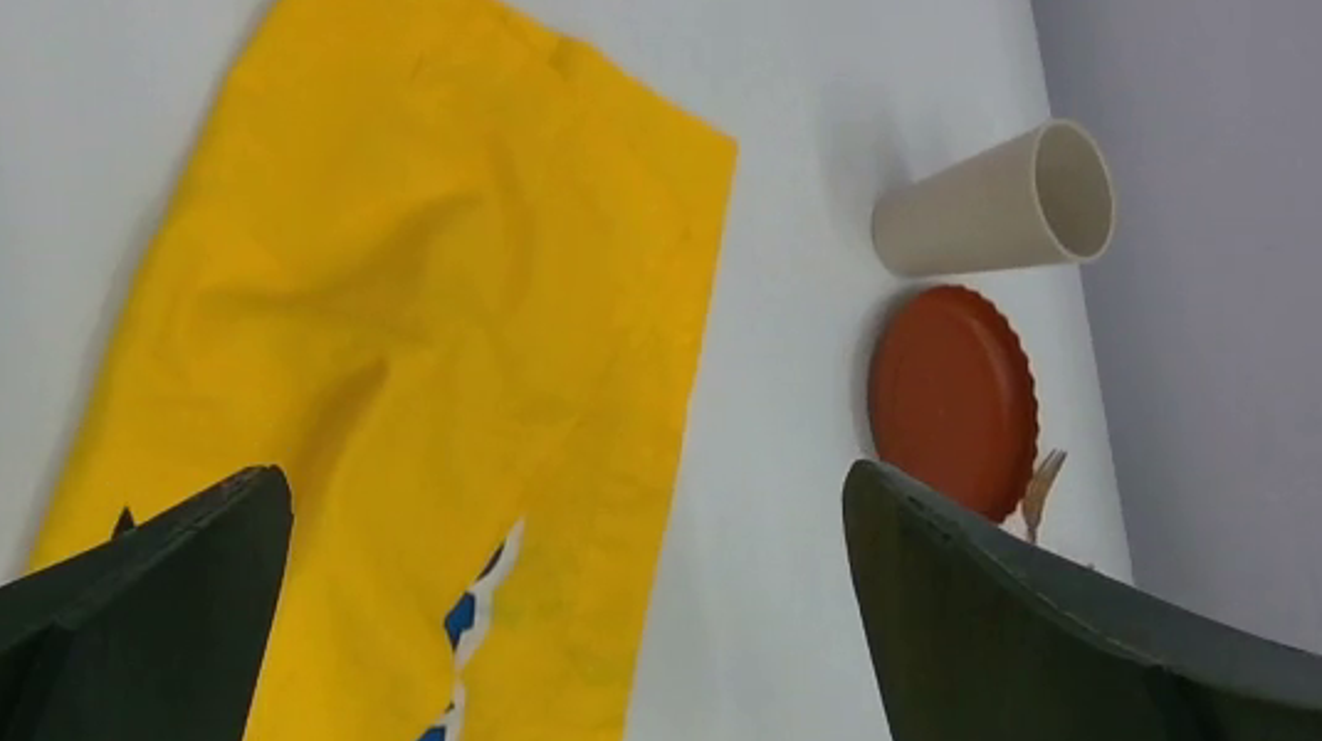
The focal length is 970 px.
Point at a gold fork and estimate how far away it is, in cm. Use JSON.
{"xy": [1046, 475], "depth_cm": 74.2}
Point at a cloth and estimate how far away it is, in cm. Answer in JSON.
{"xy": [421, 290], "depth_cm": 47.7}
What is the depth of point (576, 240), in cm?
53.0
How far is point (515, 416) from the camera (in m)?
0.494
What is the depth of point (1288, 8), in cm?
70.2
